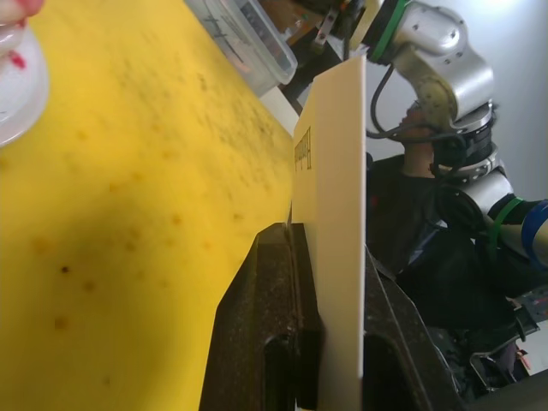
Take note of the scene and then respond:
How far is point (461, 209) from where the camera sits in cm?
39.8

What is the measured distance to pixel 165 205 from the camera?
18.5 centimetres

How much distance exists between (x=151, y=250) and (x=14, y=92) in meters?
0.08

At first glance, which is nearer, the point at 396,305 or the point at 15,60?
the point at 396,305

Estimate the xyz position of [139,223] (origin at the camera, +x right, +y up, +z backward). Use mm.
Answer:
(-65, -10, -162)

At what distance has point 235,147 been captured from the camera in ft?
0.97

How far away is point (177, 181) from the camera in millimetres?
204

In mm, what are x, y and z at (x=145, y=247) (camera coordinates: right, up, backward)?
(-60, -21, -158)

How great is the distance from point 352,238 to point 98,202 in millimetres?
129

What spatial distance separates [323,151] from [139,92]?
19.2 cm

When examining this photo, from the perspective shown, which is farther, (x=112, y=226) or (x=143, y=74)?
(x=143, y=74)

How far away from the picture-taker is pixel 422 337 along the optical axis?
6.3 cm

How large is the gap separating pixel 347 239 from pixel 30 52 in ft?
0.50

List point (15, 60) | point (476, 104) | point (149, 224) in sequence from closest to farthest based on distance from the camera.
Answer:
point (15, 60)
point (149, 224)
point (476, 104)

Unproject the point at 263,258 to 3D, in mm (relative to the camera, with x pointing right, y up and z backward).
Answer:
(-2, -12, -73)

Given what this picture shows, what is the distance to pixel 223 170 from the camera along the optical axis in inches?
10.22

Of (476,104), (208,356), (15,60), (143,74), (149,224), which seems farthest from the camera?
(476,104)

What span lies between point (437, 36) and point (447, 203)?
199 millimetres

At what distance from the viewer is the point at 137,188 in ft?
0.57

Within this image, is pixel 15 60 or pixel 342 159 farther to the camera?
pixel 15 60

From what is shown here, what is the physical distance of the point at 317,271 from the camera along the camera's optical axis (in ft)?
0.20

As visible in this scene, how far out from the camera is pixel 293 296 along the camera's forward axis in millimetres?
65
